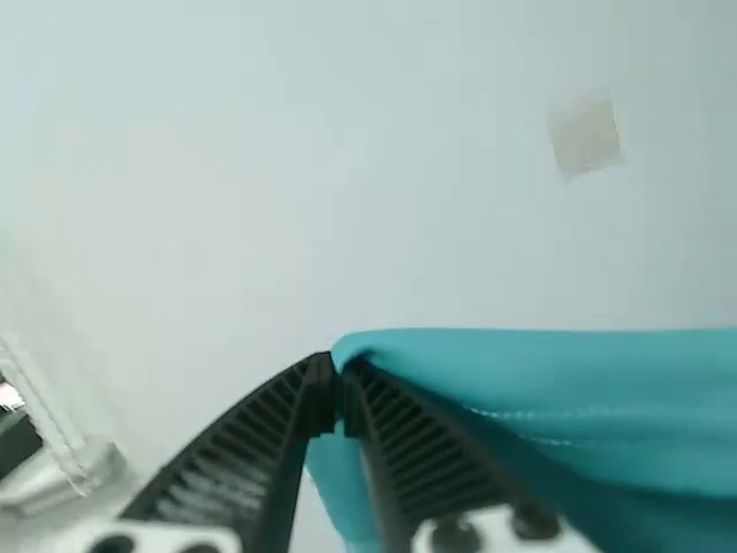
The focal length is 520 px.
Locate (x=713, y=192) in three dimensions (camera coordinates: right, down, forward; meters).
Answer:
(0.340, -0.083, 0.510)

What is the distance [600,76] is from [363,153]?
231 mm

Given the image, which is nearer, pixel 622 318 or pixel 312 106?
pixel 312 106

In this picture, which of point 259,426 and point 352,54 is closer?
point 259,426

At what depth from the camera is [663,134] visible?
497 millimetres

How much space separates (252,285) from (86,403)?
0.216 m

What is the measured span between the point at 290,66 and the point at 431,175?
0.160m

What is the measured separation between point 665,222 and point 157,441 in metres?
0.567

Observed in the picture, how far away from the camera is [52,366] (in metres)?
0.528

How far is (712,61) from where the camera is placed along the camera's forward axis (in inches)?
18.92

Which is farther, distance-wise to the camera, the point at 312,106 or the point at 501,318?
the point at 501,318

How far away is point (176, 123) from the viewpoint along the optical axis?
1.544 feet

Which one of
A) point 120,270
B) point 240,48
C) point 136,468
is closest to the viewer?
point 240,48

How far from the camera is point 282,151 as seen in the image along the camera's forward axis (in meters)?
0.478

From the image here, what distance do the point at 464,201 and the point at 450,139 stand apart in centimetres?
6.0

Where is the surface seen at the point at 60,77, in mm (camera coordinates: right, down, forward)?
(-270, -177, 460)

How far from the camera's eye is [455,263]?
0.521 meters

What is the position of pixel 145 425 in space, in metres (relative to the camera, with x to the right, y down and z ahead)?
(-0.232, 0.156, 0.549)

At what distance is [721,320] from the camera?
54.9cm

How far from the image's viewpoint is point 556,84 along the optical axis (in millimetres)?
482

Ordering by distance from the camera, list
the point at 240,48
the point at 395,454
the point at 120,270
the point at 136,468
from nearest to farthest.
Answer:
1. the point at 395,454
2. the point at 240,48
3. the point at 120,270
4. the point at 136,468

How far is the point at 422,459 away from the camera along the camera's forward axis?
9.2cm

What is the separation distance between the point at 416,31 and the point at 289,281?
10.10 inches
